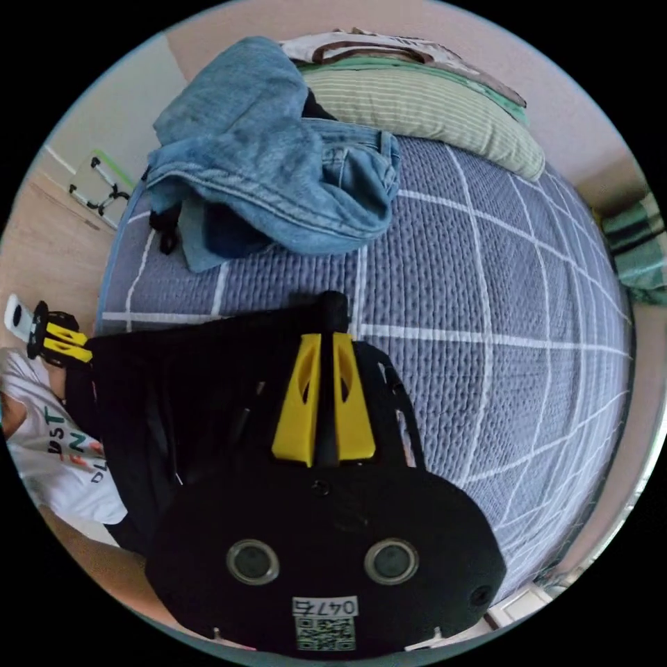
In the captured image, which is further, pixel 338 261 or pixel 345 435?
pixel 338 261

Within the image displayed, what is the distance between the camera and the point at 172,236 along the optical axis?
17.5cm

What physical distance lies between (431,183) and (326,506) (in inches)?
12.47

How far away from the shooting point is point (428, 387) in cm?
17.4

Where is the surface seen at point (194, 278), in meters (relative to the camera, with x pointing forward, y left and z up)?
(0.180, 0.159, 0.065)

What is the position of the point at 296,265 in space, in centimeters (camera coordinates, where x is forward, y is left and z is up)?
(18.3, 3.8, 7.1)

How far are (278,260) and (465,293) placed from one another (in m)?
0.20

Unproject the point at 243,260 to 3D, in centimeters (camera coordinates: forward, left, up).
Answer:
(18.3, 9.7, 8.0)

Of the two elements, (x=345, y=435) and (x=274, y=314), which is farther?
(x=274, y=314)

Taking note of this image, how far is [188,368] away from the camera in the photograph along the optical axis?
16.1 centimetres

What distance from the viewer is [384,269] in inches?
7.26

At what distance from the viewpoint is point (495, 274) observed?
0.604 ft

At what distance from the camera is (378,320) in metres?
0.18

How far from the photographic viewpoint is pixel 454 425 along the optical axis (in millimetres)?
171

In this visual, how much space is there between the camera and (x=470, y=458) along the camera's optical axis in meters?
0.17

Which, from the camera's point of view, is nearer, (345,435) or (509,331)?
(345,435)

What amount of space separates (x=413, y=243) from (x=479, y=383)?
0.17 metres

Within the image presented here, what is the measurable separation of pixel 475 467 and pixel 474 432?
0.180ft

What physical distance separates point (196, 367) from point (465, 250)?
1.051 ft

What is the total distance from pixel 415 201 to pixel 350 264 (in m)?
0.12

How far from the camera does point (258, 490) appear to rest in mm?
42
